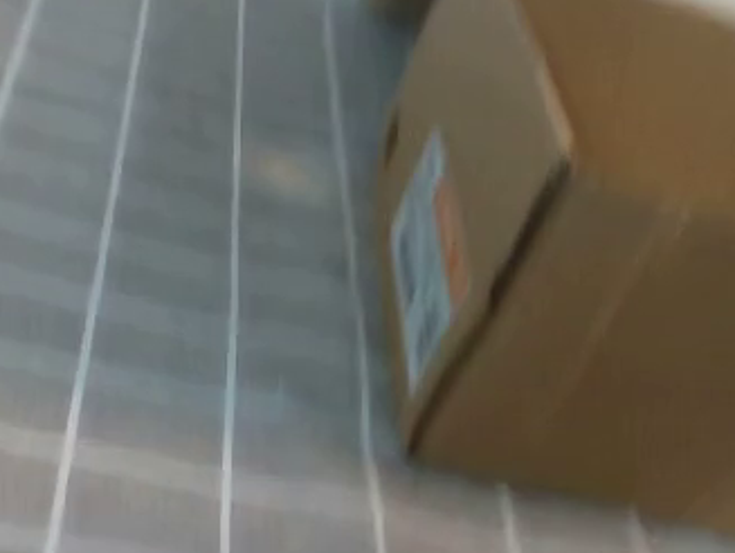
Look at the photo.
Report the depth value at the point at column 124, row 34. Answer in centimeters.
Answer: 63.5 cm
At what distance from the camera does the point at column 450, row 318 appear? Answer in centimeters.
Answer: 43.8 cm
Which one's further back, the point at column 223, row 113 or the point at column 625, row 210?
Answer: the point at column 223, row 113
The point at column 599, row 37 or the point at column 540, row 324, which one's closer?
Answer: the point at column 540, row 324
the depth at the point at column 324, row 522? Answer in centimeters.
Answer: 41.3 cm
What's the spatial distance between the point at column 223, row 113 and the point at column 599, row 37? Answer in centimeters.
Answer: 16.5 cm
